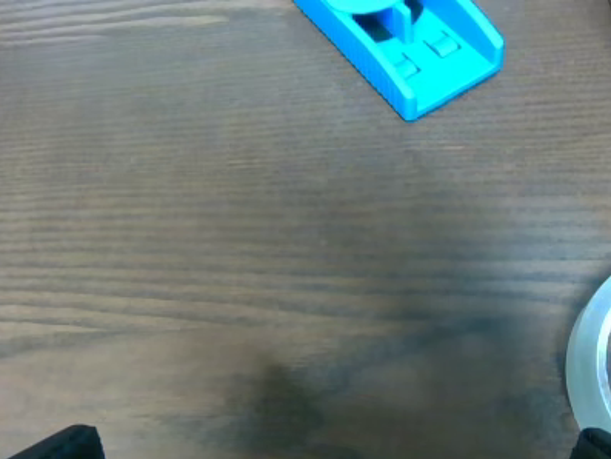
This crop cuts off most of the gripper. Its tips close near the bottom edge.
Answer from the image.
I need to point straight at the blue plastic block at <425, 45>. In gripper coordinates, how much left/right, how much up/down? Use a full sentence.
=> The in-plane displacement from the gripper axis to the blue plastic block at <425, 45> amounts to 4.3 centimeters to the right and 6.7 centimeters up.
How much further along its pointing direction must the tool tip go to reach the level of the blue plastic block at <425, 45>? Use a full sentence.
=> Along the gripper's pointing direction, the blue plastic block at <425, 45> lies ahead of the fingertips by 18.1 centimeters.
